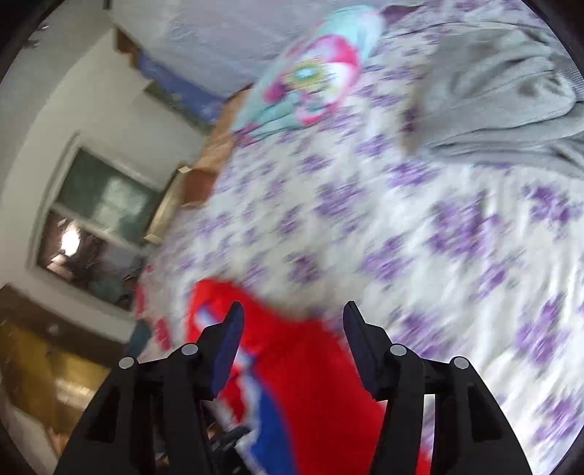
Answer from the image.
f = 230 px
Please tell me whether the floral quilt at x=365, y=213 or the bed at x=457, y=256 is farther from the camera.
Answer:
the floral quilt
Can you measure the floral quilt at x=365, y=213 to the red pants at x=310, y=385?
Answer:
18.4 cm
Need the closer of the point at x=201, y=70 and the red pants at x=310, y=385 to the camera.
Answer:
the red pants at x=310, y=385
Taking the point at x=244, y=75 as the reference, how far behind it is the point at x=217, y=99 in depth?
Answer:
32.7 cm
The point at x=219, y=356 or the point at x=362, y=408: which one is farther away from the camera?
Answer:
the point at x=362, y=408
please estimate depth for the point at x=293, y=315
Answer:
25.1 cm
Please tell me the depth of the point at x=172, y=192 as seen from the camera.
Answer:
147.8 cm
